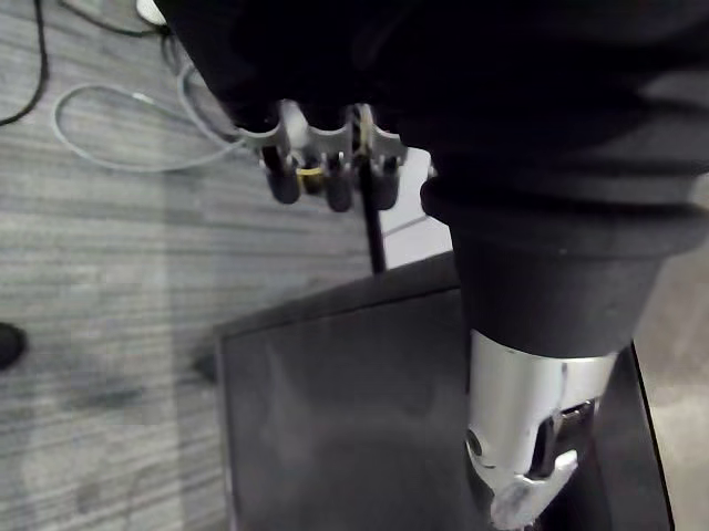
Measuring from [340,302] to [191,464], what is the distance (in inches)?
20.18

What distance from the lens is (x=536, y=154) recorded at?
1.77 inches

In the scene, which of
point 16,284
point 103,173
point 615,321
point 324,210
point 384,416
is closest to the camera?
point 615,321

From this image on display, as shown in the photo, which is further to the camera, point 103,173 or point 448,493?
point 103,173

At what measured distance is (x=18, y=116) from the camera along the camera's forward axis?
1.562 ft

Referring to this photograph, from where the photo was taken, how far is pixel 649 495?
80 mm

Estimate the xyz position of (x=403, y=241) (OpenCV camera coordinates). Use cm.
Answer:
(9.3, -8.2, 78.3)

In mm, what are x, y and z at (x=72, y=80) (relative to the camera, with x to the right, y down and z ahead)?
(-469, -317, 525)

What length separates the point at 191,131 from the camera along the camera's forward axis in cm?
62.1

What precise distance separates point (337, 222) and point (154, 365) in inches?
18.35

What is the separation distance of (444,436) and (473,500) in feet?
0.099

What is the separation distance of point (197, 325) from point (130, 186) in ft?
0.835

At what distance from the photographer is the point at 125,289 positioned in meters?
0.514

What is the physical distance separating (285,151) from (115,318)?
19.18 inches

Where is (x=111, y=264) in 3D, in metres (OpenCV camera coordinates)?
(-0.389, -0.018, 0.510)

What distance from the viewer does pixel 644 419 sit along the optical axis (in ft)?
0.265

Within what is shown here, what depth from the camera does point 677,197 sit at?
0.043m

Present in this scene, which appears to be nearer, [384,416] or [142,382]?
[384,416]

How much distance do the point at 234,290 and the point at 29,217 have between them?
0.299 metres

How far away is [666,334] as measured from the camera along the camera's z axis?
0.077 meters

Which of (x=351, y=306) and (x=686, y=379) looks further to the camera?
(x=351, y=306)

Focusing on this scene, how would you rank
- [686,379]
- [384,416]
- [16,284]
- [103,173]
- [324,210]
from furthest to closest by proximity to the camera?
[324,210] → [103,173] → [16,284] → [384,416] → [686,379]

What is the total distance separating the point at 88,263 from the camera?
0.492 meters
